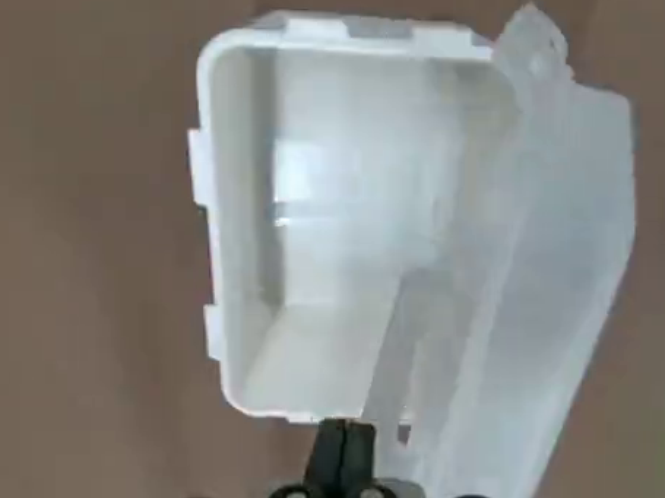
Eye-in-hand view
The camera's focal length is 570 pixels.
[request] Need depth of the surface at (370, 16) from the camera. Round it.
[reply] 0.32 m
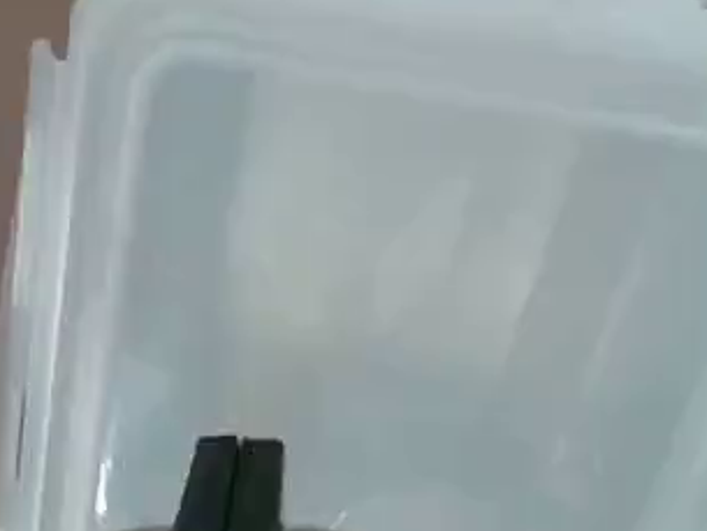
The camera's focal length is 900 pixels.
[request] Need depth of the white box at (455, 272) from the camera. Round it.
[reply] 0.28 m
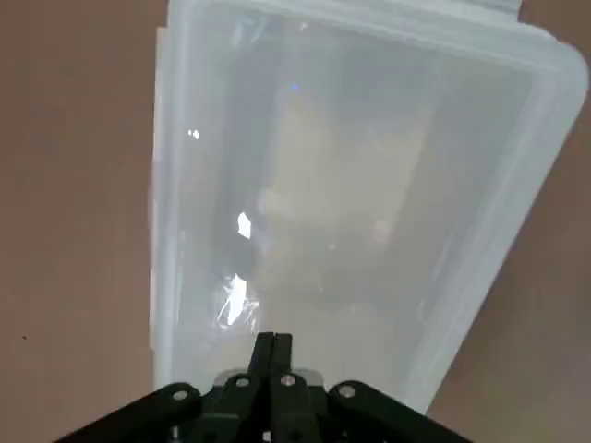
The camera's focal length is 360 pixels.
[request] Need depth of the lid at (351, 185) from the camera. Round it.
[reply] 0.25 m
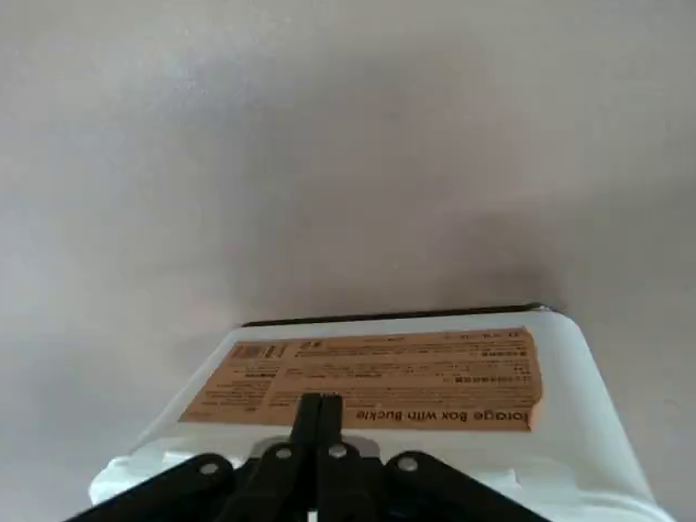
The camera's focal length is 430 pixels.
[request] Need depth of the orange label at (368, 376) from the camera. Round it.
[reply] 0.19 m
